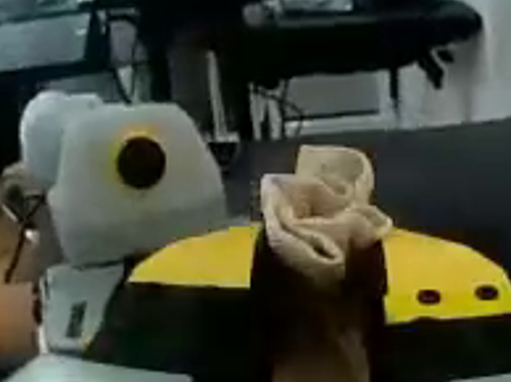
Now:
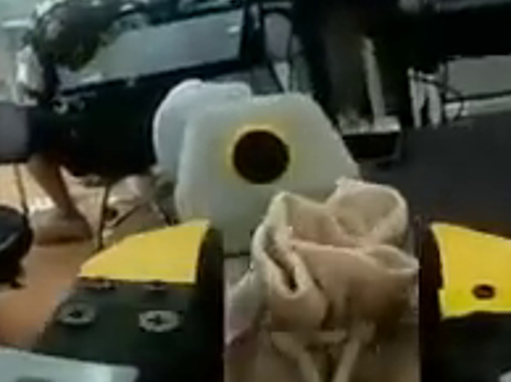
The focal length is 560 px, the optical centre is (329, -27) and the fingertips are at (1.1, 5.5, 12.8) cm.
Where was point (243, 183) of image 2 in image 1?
[125, 188]
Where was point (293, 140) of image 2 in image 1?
[169, 148]
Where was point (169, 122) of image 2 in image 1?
[42, 124]
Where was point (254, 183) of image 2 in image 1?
[135, 188]
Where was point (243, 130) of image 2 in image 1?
[127, 136]
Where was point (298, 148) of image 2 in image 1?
[173, 156]
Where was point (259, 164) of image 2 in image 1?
[140, 170]
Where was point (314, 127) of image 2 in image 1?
[186, 136]
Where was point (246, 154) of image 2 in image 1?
[129, 159]
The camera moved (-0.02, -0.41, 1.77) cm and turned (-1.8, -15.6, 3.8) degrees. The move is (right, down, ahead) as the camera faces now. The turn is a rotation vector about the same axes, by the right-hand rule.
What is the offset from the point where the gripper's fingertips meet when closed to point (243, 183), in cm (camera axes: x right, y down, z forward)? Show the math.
Same point in image 1: (125, 188)
Lens distortion: too large to triangulate
Depth by eye ~ 20.3 cm
Right of the camera ~ -3.3 cm
Down from the camera ~ 8.1 cm
Offset = (right, down, depth) - fingertips = (-3.3, 8.1, 20.3) - (1.1, 5.5, 12.8) = (-4.4, 2.6, 7.5) cm
Would closing now pinch that exact spot? no
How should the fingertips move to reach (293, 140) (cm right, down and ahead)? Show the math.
Same point in image 1: (169, 148)
Lens distortion: too large to triangulate
Depth by eye ~ 20.8 cm
Right of the camera ~ -1.4 cm
Down from the camera ~ 6.4 cm
Offset = (right, down, depth) - fingertips = (-1.4, 6.4, 20.8) - (1.1, 5.5, 12.8) = (-2.5, 0.9, 8.0) cm
Would closing now pinch that exact spot? no
